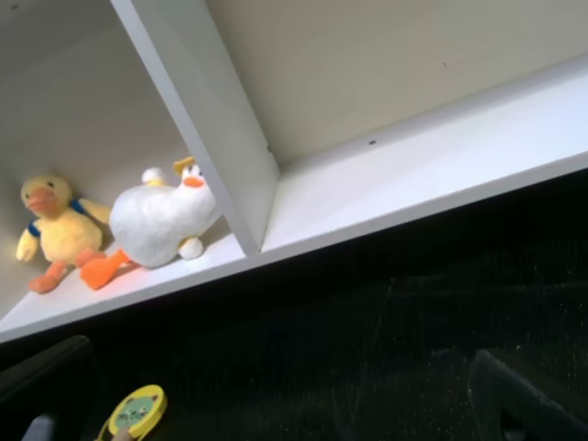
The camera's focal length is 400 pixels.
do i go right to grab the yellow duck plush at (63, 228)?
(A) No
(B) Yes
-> (A) No
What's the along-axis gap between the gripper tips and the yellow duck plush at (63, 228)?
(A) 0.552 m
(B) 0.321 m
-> (B) 0.321 m
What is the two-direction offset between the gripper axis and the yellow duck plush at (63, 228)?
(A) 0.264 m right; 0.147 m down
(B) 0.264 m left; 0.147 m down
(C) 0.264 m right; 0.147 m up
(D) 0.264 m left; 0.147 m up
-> (B) 0.264 m left; 0.147 m down
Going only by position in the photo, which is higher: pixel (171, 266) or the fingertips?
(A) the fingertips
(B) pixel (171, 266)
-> (B) pixel (171, 266)
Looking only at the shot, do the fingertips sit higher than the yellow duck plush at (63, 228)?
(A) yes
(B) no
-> (B) no
